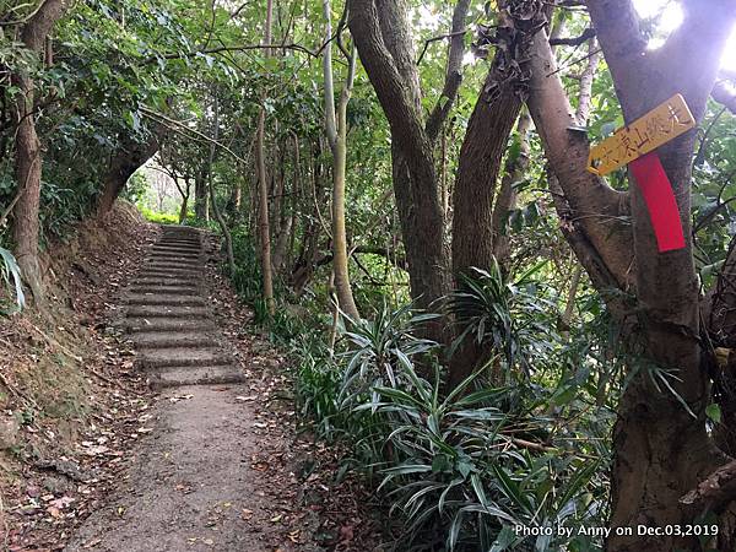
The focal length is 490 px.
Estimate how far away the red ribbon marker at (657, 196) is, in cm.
125.4
